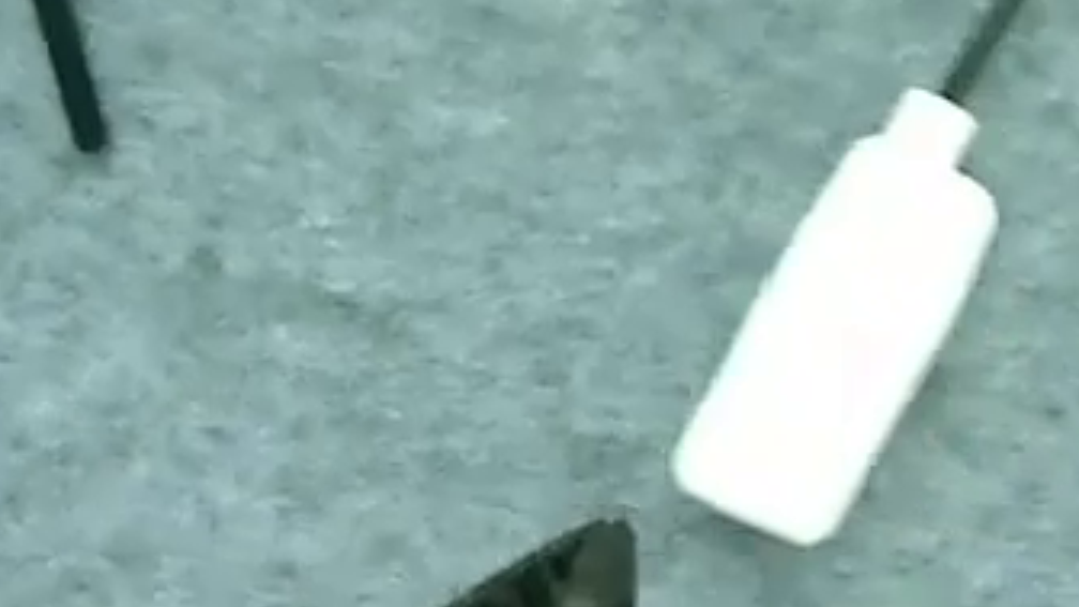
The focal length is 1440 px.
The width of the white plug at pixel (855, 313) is 2.3 cm.
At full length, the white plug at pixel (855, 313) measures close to 5.9 cm.
